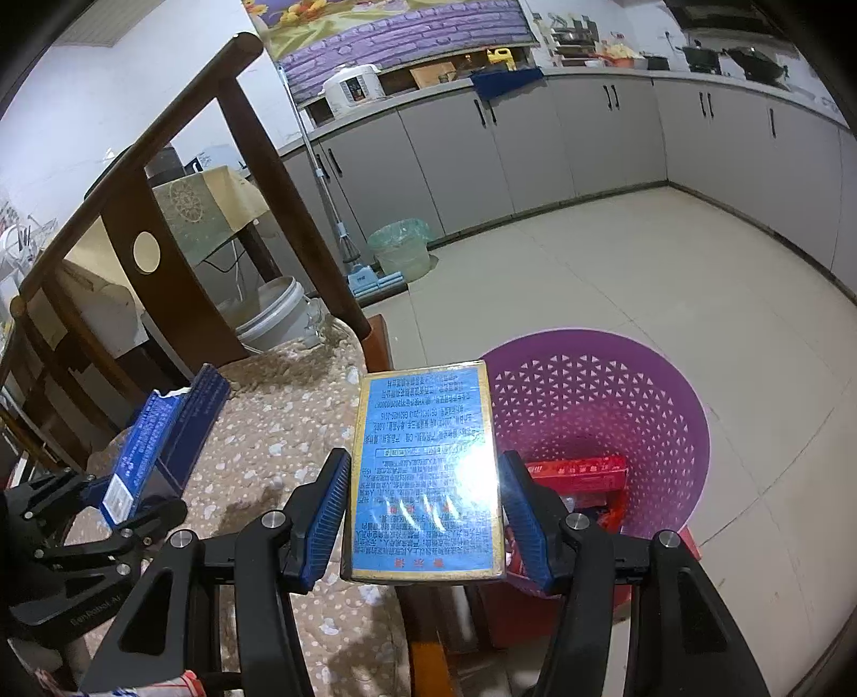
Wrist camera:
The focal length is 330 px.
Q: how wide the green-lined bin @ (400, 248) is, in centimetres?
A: roughly 23cm
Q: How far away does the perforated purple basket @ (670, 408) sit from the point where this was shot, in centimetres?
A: roughly 21cm
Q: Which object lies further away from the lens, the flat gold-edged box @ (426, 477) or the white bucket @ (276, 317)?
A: the white bucket
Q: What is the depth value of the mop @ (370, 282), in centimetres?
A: roughly 131cm
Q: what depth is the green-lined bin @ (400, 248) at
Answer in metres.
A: roughly 1.28m
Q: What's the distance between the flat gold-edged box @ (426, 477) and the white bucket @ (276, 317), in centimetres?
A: roughly 88cm
